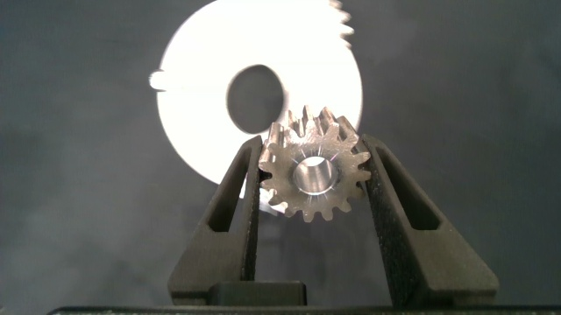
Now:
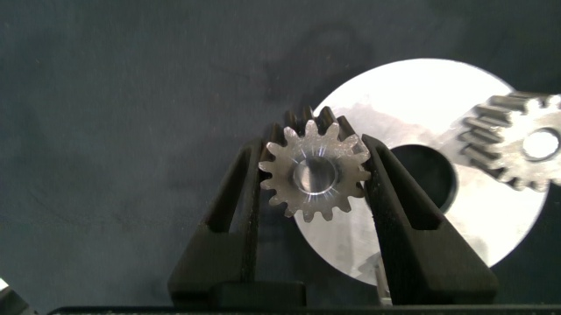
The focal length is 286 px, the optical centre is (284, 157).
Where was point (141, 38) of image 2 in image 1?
[38, 30]
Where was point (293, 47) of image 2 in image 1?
[148, 13]
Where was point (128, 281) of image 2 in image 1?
[65, 247]
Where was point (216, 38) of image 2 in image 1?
[93, 19]
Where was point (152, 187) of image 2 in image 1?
[69, 153]
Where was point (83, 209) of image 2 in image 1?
[17, 187]
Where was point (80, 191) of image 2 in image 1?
[11, 171]
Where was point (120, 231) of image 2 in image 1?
[51, 200]
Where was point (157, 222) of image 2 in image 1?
[79, 184]
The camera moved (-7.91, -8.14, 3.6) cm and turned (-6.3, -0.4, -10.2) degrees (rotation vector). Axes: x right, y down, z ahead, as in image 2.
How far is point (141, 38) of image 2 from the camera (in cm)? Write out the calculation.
In image 1: (38, 30)
Lens distortion: small
With the camera's turn undone = (38, 30) rotated by (6.3, 0.4, 10.2) degrees = (56, -54)
Parallax in y = -54 - 38 = -92 px
Pixels from centre = -54 - 157 = -211 px
Depth = (focal length * move down - pixels from centre * move ahead) / parallax = (286 * (-8.14) - (-211) * 3.6) / (-92) = (-2328.04 - (-759.6)) / (-92) = -1568.44 / (-92) = 17.0 cm
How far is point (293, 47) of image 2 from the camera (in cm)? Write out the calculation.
In image 1: (148, 13)
Lens distortion: small
With the camera's turn undone = (148, 13) rotated by (6.3, 0.4, 10.2) degrees = (173, -52)
Parallax in x = 173 - 293 = -120 px
Pixels from centre = 173 - 284 = -111 px
Depth = (focal length * move right - pixels from centre * move ahead) / parallax = (286 * (-7.91) - (-111) * 3.6) / (-120) = (-2262.26 - (-399.6)) / (-120) = -1862.66 / (-120) = 15.5 cm
